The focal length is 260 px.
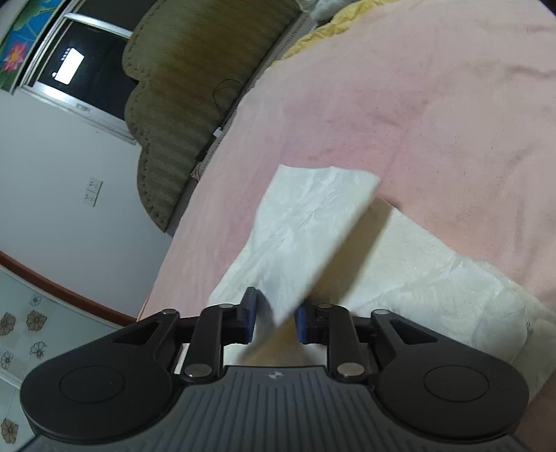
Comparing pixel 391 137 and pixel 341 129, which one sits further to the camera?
pixel 341 129

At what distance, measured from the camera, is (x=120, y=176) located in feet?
4.21

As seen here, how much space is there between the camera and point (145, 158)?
126.9 cm

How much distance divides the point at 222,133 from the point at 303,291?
46.48 inches

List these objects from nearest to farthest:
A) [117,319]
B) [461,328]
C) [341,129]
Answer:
1. [461,328]
2. [341,129]
3. [117,319]

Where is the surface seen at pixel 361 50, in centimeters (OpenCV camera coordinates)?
(9.4, -20.5, 22.9)

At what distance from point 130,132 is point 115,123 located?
0.488 ft

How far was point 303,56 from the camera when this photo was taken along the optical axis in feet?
1.30

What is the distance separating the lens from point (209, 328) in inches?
2.88

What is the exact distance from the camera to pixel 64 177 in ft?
3.79

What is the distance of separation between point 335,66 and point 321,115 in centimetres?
9.0

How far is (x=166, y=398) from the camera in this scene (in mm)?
46

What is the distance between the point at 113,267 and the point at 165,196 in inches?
24.18

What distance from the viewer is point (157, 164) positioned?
130.2 cm

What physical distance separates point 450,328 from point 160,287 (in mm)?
666

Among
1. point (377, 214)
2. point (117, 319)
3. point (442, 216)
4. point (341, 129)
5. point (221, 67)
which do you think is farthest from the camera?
point (117, 319)

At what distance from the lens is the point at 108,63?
1050 mm

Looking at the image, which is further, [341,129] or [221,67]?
[221,67]

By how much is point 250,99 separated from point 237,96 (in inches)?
33.77

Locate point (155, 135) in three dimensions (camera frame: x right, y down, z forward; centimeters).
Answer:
(-67.4, -53.3, 124.1)

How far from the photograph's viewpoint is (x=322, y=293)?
11.8 centimetres

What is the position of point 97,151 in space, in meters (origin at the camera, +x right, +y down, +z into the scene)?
(-1.054, -0.469, 1.192)

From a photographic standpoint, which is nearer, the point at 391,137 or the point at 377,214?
the point at 377,214
